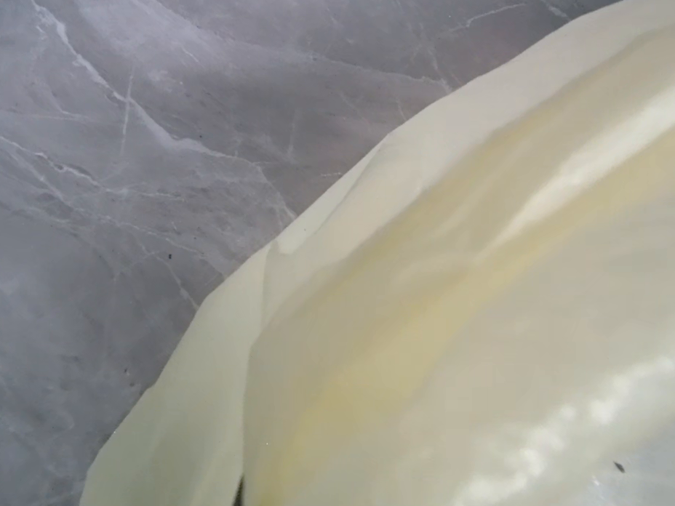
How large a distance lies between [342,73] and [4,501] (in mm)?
194

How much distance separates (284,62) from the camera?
212mm

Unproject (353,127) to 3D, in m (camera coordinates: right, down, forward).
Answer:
(0.006, -0.052, 0.213)

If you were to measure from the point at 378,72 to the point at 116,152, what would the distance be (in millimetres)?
123

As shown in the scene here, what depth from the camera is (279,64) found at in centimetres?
21.1

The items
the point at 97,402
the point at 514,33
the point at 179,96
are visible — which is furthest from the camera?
the point at 514,33

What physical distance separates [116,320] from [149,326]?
0.44 inches

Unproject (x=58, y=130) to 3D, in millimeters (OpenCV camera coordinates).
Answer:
(-108, -44, 173)

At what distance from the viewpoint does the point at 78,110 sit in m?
0.177

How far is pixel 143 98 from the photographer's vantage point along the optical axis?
0.187 metres

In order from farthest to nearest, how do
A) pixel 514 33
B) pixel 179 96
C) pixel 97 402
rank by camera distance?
pixel 514 33
pixel 179 96
pixel 97 402

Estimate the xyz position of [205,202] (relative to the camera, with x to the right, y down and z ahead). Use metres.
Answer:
(-0.052, -0.019, 0.184)

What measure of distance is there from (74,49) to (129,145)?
4.7 cm

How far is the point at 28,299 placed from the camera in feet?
0.512

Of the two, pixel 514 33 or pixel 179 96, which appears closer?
pixel 179 96

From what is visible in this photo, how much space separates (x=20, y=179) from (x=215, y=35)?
0.098 metres

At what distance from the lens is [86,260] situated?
0.165m

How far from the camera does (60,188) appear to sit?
0.551 ft

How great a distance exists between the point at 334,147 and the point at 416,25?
0.084 meters

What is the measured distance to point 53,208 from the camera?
6.52 inches

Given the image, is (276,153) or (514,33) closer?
(276,153)

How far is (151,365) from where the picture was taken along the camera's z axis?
0.163 meters
